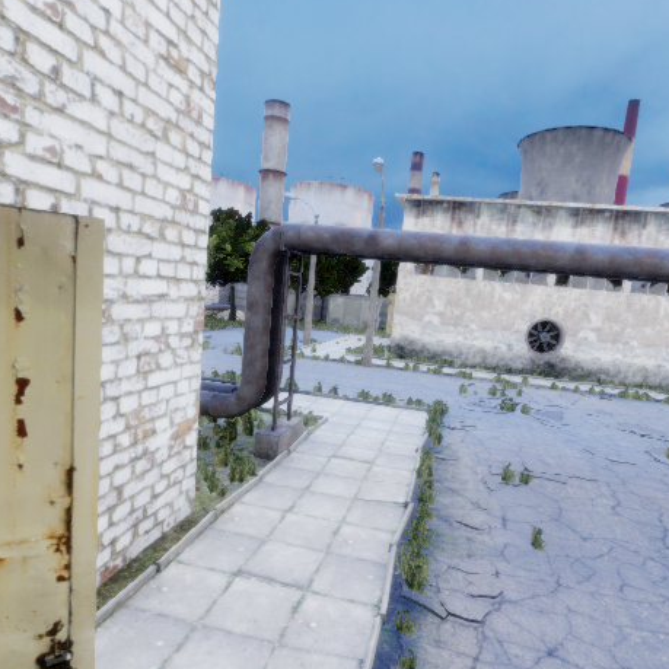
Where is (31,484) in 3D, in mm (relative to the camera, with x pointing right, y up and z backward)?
(-1628, -819, -2578)

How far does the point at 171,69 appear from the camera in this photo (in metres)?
6.40

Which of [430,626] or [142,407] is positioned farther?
[142,407]

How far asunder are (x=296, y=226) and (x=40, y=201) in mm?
6072

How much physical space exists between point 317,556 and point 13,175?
5993mm

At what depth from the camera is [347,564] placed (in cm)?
679

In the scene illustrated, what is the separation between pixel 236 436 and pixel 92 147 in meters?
8.10

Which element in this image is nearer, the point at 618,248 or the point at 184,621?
the point at 184,621

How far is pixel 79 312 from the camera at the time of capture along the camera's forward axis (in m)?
2.58

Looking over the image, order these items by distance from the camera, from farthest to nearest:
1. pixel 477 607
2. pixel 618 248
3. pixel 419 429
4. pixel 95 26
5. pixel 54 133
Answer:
1. pixel 419 429
2. pixel 618 248
3. pixel 477 607
4. pixel 95 26
5. pixel 54 133

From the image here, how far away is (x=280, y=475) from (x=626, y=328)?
2420 centimetres

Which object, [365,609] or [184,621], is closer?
[184,621]

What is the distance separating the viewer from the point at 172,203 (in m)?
6.71

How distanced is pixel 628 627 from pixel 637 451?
9675mm

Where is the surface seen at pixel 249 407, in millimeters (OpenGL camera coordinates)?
(-1946, -1739, -10985)

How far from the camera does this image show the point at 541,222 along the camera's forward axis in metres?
26.7

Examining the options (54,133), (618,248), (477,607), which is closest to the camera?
(54,133)

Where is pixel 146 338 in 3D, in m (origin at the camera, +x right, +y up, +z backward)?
(-2.51, -0.08, -6.43)

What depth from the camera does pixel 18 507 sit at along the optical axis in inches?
101

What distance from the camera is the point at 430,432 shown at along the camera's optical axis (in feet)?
44.0

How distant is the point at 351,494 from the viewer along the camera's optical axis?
9.19 meters

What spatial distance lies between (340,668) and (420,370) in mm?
21161

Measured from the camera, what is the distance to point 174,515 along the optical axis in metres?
7.51
